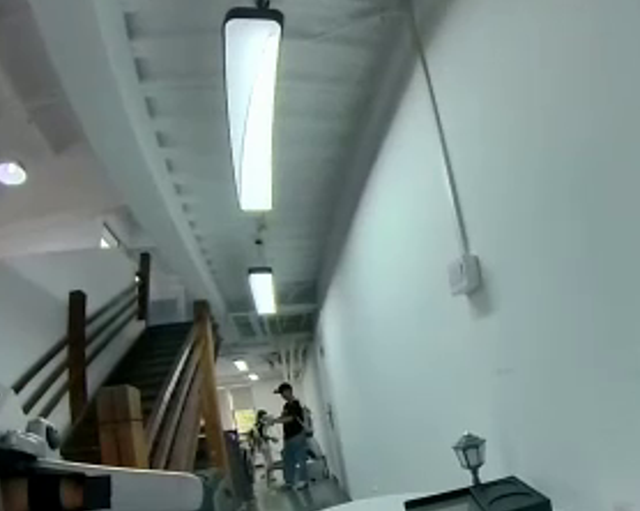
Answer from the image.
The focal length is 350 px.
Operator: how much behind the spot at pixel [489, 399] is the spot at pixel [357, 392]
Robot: 1.58 meters
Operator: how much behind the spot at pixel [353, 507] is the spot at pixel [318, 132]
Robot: 1.29 meters
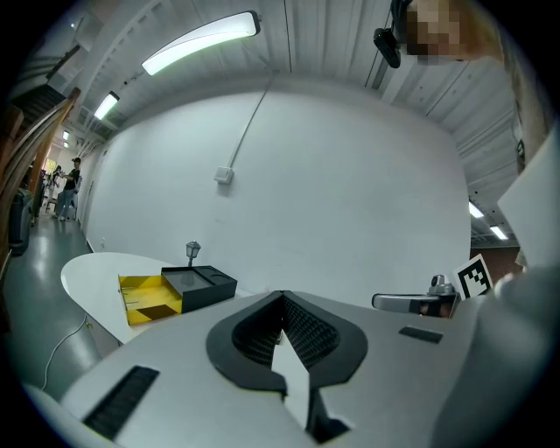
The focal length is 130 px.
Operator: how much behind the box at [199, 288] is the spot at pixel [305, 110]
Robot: 0.36 meters
